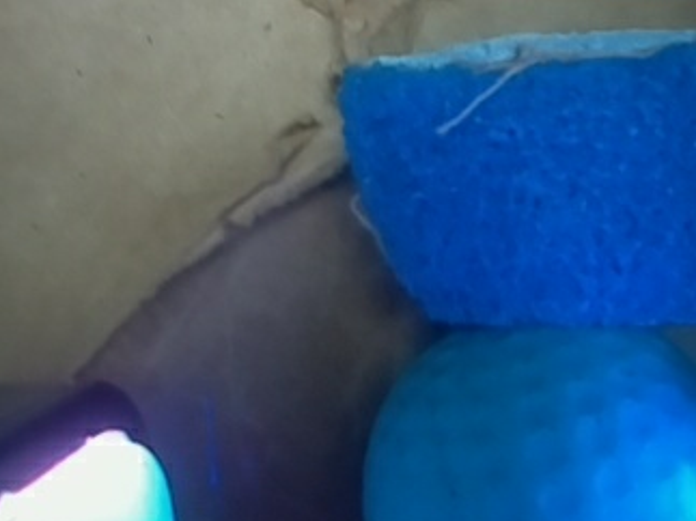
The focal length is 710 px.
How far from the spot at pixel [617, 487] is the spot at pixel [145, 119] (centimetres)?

6.5

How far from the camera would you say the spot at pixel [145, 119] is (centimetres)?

8.5

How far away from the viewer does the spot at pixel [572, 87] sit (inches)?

2.5

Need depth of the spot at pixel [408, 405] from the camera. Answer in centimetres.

7.6

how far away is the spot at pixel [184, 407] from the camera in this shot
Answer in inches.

3.6

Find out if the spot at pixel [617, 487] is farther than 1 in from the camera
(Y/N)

Y

